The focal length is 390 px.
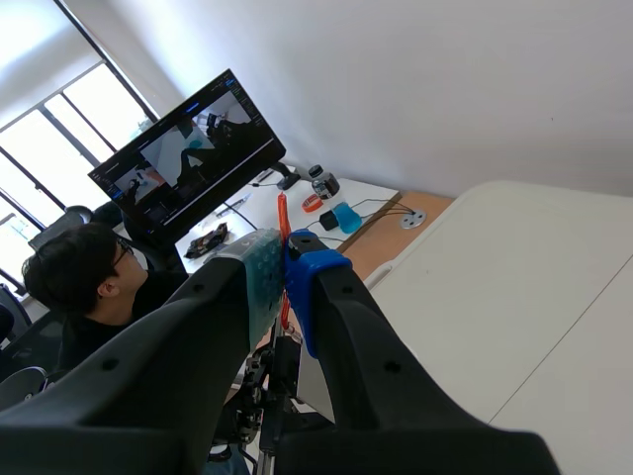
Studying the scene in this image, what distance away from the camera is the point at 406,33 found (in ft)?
2.50

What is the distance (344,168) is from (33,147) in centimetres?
279.9

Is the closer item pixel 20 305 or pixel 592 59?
pixel 592 59

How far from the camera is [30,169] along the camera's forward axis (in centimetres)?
297.4

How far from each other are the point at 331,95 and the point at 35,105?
2.83m

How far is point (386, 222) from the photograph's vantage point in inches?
44.29

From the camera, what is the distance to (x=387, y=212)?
115.8cm

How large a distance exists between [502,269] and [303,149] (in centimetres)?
128.7

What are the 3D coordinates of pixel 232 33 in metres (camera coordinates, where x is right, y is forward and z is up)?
(-0.327, 1.406, 0.742)

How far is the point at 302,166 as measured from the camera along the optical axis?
1.83 meters

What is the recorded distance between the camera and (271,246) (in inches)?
4.71

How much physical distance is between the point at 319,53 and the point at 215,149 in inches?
22.89

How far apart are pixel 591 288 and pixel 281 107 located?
1.33 m

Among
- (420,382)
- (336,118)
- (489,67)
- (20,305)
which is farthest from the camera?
(20,305)

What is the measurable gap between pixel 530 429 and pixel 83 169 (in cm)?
360.7

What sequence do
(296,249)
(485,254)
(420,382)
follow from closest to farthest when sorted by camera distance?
(420,382)
(296,249)
(485,254)

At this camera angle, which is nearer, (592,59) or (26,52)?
(592,59)

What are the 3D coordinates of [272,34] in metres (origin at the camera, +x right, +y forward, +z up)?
(-0.153, 1.181, 0.619)

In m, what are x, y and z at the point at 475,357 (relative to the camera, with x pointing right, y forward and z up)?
(0.166, 0.418, -0.133)

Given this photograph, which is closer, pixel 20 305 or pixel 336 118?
pixel 336 118

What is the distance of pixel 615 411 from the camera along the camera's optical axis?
31.8cm

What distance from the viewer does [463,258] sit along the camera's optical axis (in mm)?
535

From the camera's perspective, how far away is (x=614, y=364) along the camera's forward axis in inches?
13.46
